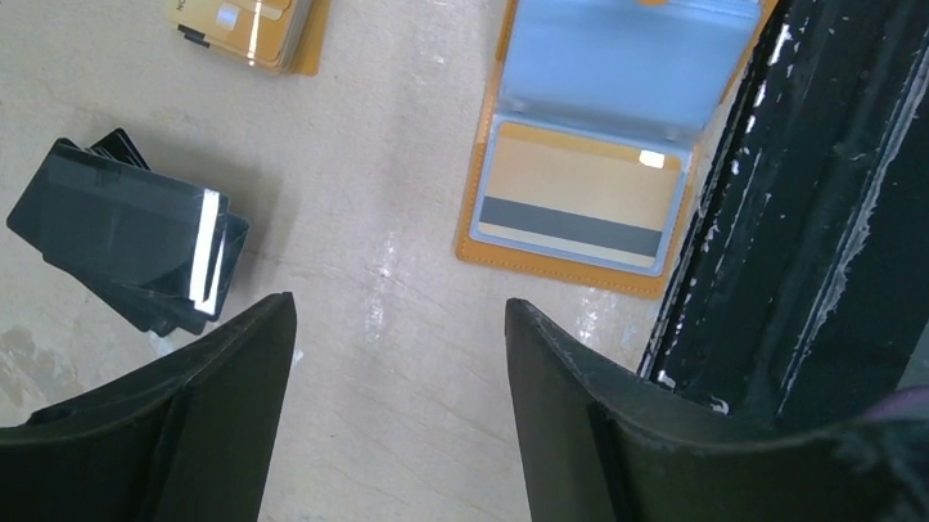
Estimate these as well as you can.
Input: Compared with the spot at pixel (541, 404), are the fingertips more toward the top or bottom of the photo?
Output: top
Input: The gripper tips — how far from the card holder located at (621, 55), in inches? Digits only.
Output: 6.0
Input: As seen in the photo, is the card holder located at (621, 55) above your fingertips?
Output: yes
